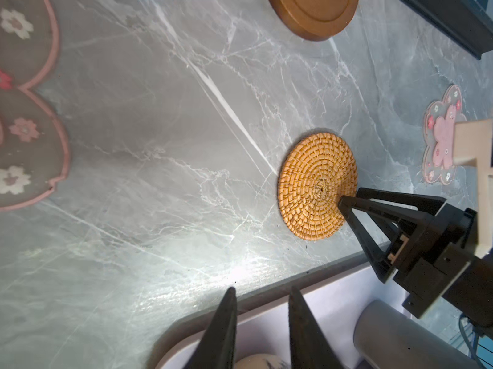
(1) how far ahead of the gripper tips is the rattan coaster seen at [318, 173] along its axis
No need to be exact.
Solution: 13 centimetres
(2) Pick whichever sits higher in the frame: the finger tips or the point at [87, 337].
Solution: the finger tips
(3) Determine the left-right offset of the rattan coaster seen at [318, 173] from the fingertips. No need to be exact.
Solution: 6 centimetres to the right
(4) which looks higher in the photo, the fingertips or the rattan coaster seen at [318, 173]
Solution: the rattan coaster seen at [318, 173]
